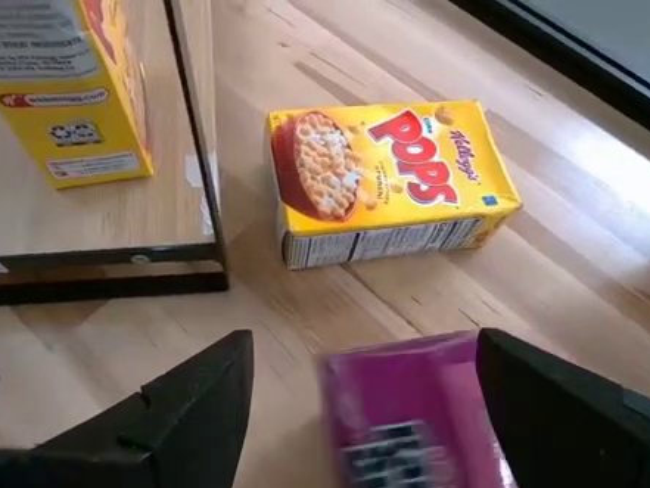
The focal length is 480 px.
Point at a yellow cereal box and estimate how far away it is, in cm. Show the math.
Pixel: (394, 179)
Edges: (385, 106), (403, 252)
Size in the image = √((403 - 385)² + (252 - 106)²) = 147 px
Real size ≈ 7.9 cm
Depth = focal length × real size / size in the image = 480 × 7.9 / 147 = 25.8 cm
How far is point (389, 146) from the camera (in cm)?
24.6
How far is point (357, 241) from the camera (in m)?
0.23
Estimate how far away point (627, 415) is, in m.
0.07
